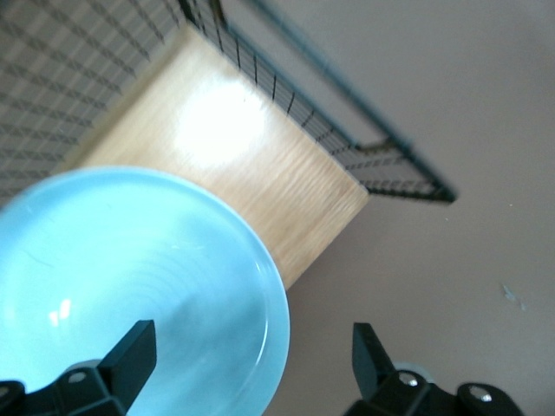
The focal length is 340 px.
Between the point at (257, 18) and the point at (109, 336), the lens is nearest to the point at (109, 336).
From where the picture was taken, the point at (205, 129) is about 20cm away.
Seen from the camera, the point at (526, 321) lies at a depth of 40cm.
